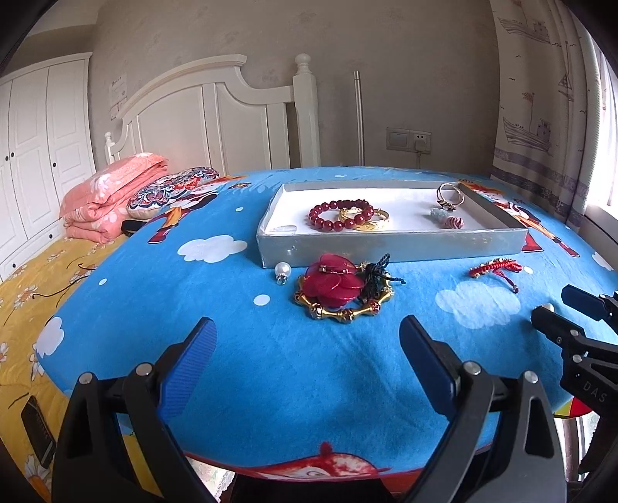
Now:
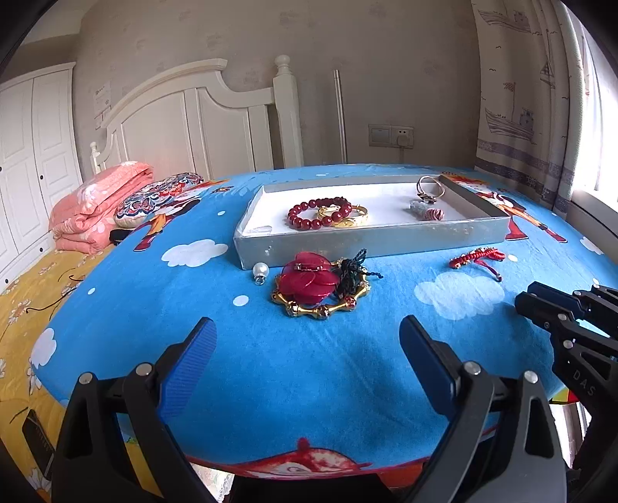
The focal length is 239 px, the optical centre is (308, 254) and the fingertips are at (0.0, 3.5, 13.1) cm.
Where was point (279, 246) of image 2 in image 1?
[301, 246]
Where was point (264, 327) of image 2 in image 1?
[286, 329]
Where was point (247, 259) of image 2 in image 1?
[269, 258]
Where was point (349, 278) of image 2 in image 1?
[373, 282]
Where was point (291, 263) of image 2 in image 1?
[316, 265]
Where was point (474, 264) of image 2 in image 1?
[493, 275]
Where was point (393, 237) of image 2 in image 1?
[414, 243]
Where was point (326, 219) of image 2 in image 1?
[348, 221]
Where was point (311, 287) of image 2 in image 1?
[336, 290]
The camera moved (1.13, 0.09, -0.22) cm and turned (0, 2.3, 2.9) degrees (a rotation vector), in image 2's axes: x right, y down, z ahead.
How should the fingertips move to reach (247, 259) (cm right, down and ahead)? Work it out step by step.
Same point in image 1: (269, 258)
Lens distortion: small
Corrected for the turn = (269, 258) rotated by (0, -2.3, -2.9) degrees = (259, 260)
Parallax in x = 259 - 247 = 12 px
Pixels from centre = 259 - 308 = -49 px
Depth = (focal length × move right - pixels from centre × move ahead) / parallax = (239 × 1.13 - (-49) × (-0.22)) / 12 = (270.07 - 10.78) / 12 = 259.29 / 12 = 21.6 cm
Right of the camera = (x - centre x) × depth / focal length = (247 - 308) × 21.6 / 239 = -5.5 cm
Down from the camera = (y - centre y) × depth / focal length = (259 - 254) × 21.6 / 239 = 0.5 cm
From the fingertips = (right, down, depth) - fingertips = (-5.5, 0.5, 21.6) - (0.0, 3.5, 13.1) = (-5.5, -3.0, 8.5) cm
If I closed now, would that point be between the fingertips? no
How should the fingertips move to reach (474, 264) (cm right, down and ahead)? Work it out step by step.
Same point in image 1: (493, 275)
Lens distortion: too large to triangulate
Depth by eye ≈ 18.5 cm
Right of the camera ≈ 15.7 cm
Down from the camera ≈ 0.9 cm
From the fingertips = (right, down, depth) - fingertips = (15.7, 0.9, 18.5) - (0.0, 3.5, 13.1) = (15.7, -2.6, 5.4) cm
If I closed now, would that point be between the fingertips? no
